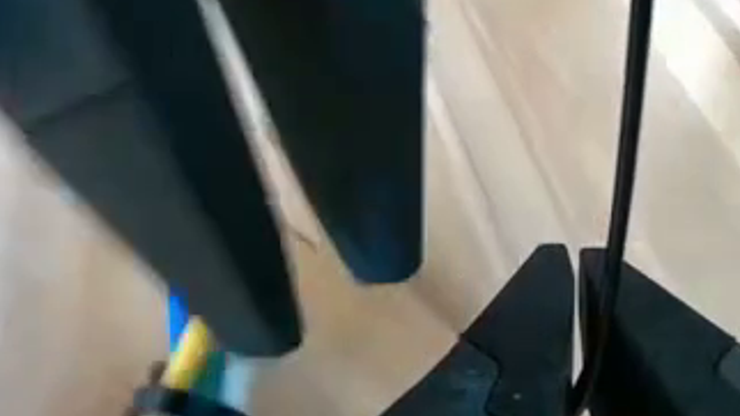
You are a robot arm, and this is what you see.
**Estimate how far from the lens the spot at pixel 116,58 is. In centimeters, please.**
8 centimeters, roughly.

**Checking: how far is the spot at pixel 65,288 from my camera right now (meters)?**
Around 0.16 meters.

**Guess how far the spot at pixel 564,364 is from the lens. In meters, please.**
Roughly 0.07 meters from the viewpoint.

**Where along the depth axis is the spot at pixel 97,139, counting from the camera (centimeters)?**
Maybe 8 centimeters.

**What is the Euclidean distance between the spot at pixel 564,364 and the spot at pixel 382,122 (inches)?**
My estimate is 2 inches.

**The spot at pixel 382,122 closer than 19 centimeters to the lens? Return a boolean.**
true

